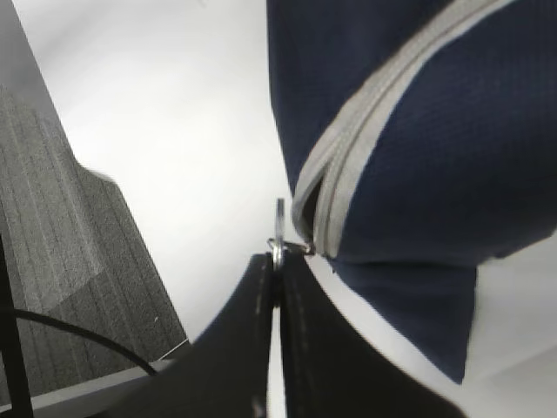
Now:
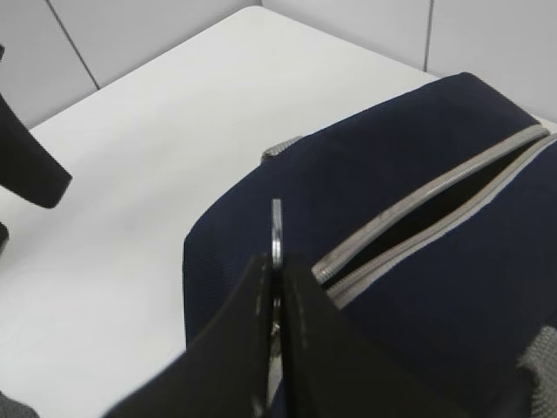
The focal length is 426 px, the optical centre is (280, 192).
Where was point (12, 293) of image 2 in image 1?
[85, 78]
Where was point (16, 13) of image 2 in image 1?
out of view
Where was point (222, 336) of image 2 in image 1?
on the gripper
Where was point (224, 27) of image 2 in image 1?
out of view
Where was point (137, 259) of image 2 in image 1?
[213, 44]
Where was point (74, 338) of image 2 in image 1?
[150, 120]
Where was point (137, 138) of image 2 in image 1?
out of view
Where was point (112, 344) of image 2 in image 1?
[189, 127]
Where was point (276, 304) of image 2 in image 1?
on the gripper
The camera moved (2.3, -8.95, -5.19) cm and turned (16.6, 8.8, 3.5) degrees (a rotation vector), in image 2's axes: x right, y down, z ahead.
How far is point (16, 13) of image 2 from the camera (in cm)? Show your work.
Match in image 1: out of view, so can't triangulate
Depth by eye ≈ 61.2 cm
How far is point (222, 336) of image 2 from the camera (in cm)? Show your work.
Match in image 1: it moves with the camera, so can't triangulate
Depth by eye ≈ 7.8 cm
